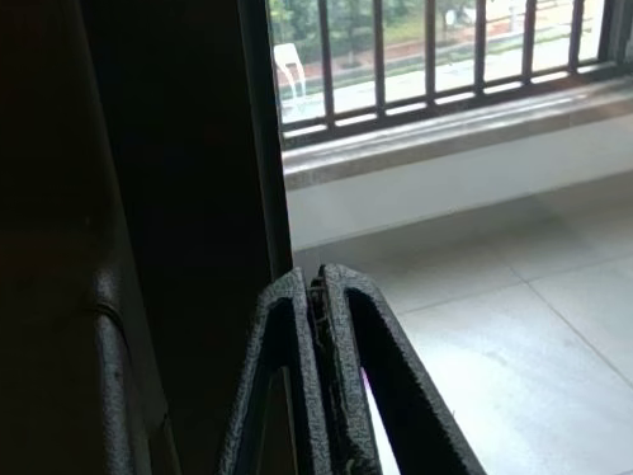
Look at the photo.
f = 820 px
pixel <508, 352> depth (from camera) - 1600 millimeters
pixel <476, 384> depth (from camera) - 1533 millimeters
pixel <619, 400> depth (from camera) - 1496 millimeters
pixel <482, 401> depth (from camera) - 1497 millimeters
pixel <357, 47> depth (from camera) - 1879 millimeters
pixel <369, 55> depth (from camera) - 1902 millimeters
